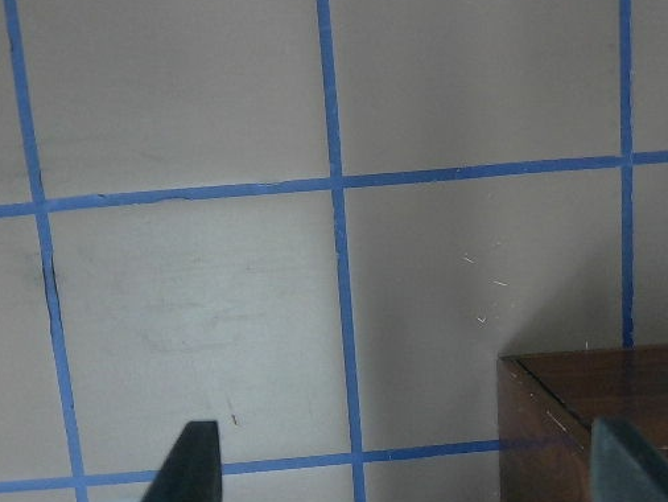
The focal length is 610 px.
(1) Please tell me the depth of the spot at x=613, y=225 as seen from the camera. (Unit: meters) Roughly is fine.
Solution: 0.51 meters
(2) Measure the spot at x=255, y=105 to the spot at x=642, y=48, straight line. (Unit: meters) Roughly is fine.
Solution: 0.32 meters
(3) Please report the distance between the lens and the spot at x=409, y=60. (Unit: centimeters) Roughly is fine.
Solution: 50 centimeters
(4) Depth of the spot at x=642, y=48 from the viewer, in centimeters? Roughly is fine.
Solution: 50 centimeters
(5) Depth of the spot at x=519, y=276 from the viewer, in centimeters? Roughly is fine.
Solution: 51 centimeters
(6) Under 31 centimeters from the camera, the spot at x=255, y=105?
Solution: no
